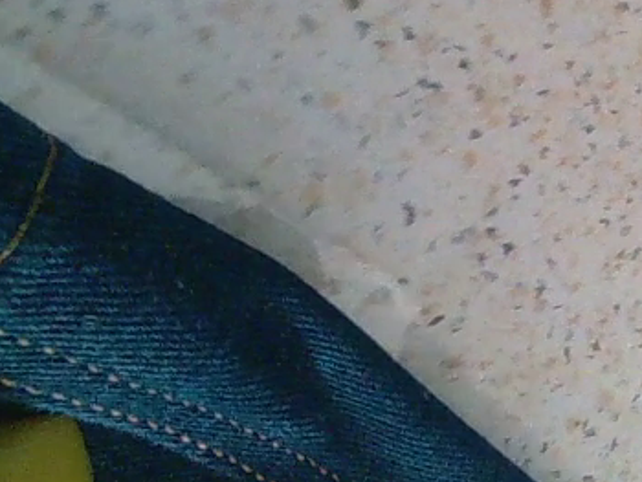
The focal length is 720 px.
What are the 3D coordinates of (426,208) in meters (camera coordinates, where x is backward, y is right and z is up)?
(-0.127, 0.019, 0.006)

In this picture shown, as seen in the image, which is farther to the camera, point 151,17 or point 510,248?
point 510,248

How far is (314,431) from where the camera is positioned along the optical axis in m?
0.13

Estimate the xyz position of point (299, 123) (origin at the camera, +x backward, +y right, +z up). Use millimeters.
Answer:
(-112, -3, 18)

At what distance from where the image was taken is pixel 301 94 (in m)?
0.11

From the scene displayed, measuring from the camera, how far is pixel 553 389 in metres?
0.15

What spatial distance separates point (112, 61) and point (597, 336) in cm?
11.8

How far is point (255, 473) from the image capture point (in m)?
0.12

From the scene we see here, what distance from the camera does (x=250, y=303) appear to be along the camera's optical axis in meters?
0.12

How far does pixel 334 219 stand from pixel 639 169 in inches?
3.19

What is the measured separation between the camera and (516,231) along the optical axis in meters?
0.14

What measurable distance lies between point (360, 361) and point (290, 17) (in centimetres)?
6.0

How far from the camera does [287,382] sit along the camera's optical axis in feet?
0.40

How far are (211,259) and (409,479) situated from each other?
0.203ft

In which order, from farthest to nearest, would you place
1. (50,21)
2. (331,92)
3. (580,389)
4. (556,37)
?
(580,389), (556,37), (331,92), (50,21)

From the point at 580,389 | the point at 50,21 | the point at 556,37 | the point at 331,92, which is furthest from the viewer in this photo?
the point at 580,389

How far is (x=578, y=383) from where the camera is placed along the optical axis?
0.519ft

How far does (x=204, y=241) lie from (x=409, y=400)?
0.174 feet

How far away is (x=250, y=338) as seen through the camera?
115 millimetres

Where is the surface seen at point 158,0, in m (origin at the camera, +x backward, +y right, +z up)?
(-0.098, -0.022, 0.032)

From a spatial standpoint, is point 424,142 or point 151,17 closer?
point 151,17

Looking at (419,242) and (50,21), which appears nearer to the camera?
(50,21)
